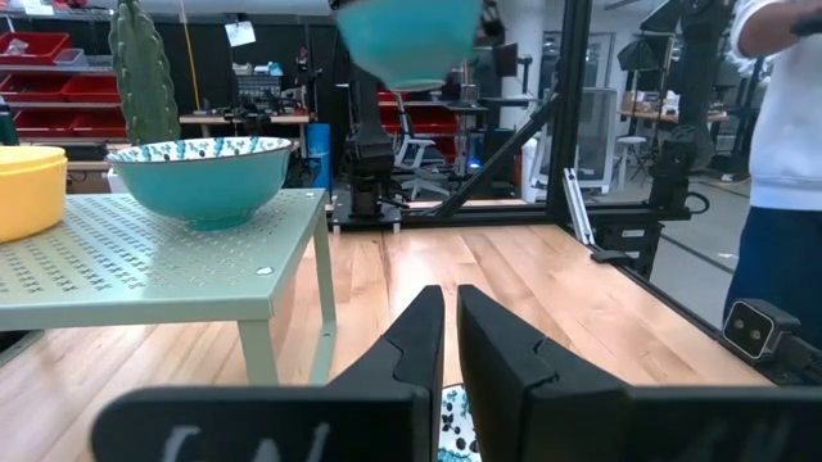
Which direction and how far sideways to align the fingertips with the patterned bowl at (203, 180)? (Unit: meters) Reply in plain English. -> Seen from the wrist camera, the patterned bowl at (203, 180) is offset from the fingertips by 0.140 m left.
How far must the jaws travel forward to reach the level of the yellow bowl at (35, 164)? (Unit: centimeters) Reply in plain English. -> The approach depth from the fingertips to the yellow bowl at (35, 164) is about 17.6 cm.
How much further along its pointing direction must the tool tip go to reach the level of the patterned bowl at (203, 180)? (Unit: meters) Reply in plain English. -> Depth-wise, along the approach, the patterned bowl at (203, 180) lies in front of the fingers by 0.153 m.
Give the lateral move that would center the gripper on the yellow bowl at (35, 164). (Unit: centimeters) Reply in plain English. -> The left/right displacement of the yellow bowl at (35, 164) relative to the tool tip is 26.4 cm left.
